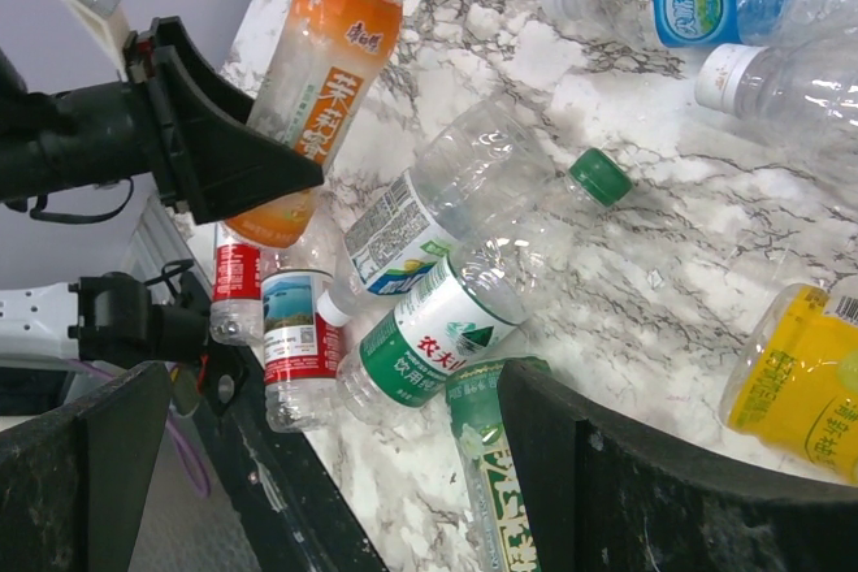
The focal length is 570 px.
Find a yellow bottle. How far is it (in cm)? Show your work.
Pixel: (813, 394)
Endpoints: (808, 459), (857, 299)
Size in the image = √((857 − 808)² + (459 − 299)²) = 167 px
True size ≈ 6.3 cm
Depth = focal length × true size ÷ size in the image = 570 × 6.3 ÷ 167 = 21.5 cm
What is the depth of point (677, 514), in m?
0.068
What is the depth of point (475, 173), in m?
0.344
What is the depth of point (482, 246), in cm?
32.7
